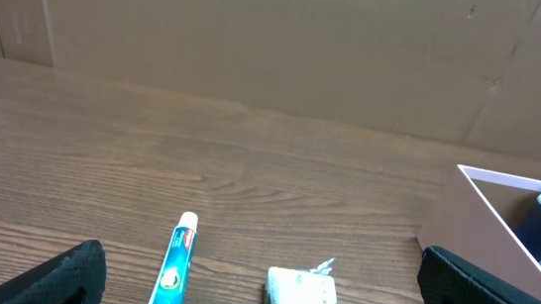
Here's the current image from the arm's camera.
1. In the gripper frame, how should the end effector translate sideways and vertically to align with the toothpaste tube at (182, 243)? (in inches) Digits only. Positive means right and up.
-2.8, -5.1
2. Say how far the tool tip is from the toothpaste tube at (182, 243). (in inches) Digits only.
8.2
